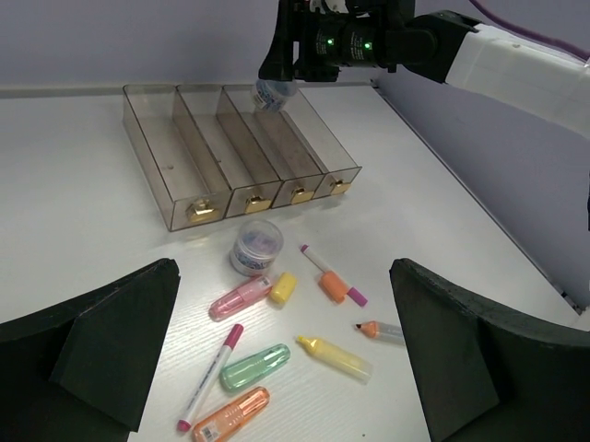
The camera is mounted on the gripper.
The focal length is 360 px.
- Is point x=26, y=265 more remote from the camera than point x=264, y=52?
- No
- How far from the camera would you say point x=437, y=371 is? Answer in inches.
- 4.1 inches
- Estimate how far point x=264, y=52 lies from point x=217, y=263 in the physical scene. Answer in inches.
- 18.8 inches
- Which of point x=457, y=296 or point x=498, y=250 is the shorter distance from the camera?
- Point x=457, y=296
